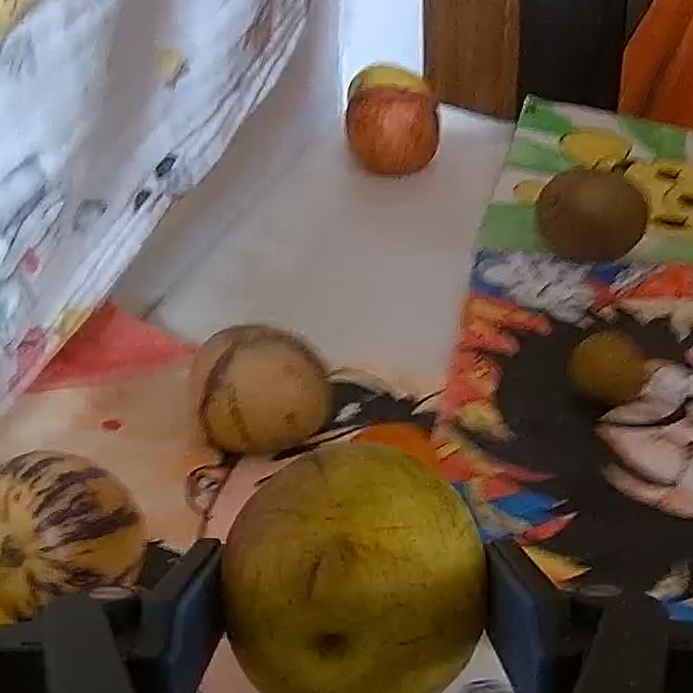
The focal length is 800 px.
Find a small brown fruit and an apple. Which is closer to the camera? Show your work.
Small brown fruit: at (609, 364), depth ≈ 29.1 cm
Apple: at (394, 128), depth ≈ 49.3 cm
Compare the depths: 29.1 < 49.3
Answer: small brown fruit
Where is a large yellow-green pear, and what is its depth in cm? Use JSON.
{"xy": [353, 577], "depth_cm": 11.5}
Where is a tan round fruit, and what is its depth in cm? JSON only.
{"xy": [263, 387], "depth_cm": 26.3}
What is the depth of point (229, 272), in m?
0.396
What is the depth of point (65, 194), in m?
0.230
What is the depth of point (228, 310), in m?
0.366
